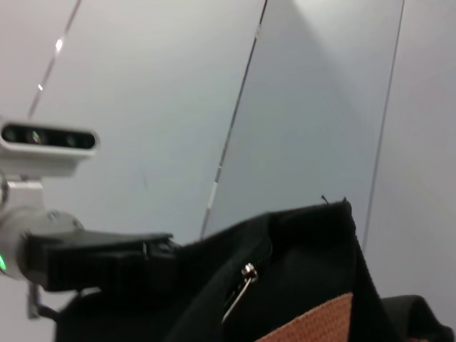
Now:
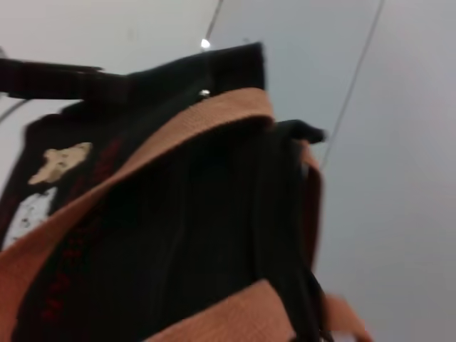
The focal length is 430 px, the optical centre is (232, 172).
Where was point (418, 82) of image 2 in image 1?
[439, 212]
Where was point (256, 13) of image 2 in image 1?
[267, 153]
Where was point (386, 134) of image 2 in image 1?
[418, 268]
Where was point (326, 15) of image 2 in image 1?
[334, 151]
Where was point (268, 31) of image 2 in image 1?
[280, 169]
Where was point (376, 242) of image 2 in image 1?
out of view
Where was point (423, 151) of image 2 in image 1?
out of view
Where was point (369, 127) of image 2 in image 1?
[398, 261]
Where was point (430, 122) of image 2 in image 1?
out of view
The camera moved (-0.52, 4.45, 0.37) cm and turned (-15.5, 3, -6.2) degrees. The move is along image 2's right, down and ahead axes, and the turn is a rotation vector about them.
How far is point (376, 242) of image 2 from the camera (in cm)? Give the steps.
Match in image 1: out of view, so can't triangulate
Depth by eye ≈ 57.0 cm
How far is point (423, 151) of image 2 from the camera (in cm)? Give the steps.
Match in image 1: out of view, so can't triangulate
Depth by eye ≈ 56.3 cm
